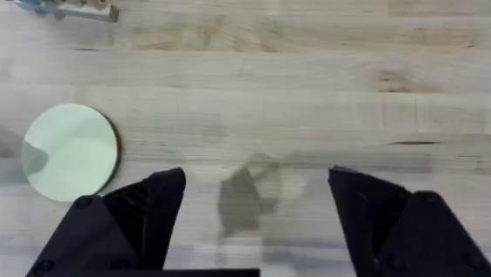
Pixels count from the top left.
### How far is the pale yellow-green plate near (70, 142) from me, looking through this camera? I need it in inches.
15.0

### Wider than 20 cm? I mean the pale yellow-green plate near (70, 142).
no

